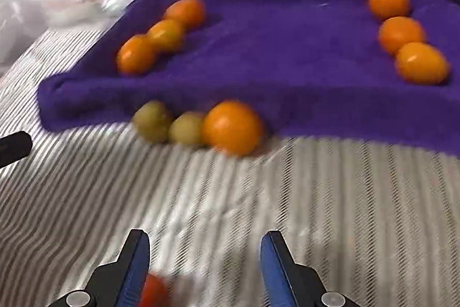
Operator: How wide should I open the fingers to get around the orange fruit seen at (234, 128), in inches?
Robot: My estimate is 1.4 in.
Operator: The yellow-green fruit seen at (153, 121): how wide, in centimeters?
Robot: I'd put it at 2.5 cm.
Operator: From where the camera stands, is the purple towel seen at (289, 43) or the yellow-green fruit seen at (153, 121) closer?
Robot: The yellow-green fruit is closer to the camera.
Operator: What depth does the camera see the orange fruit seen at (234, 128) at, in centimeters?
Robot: Maybe 17.9 cm.
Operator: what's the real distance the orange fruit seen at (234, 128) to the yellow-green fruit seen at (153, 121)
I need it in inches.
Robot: Somewhere around 2.2 in.
